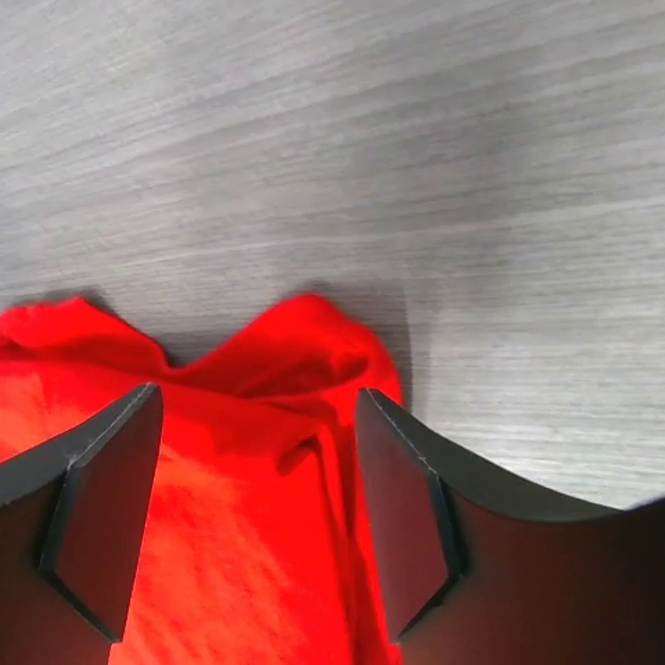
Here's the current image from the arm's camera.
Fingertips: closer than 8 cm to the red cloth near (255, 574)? no
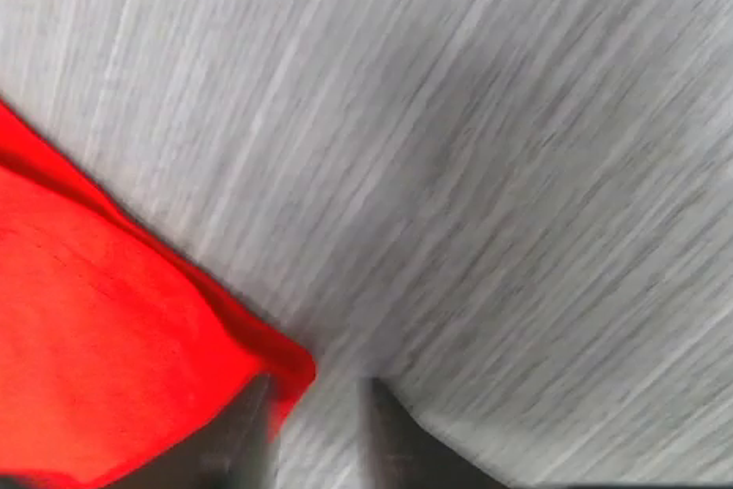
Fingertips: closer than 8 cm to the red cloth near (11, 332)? no
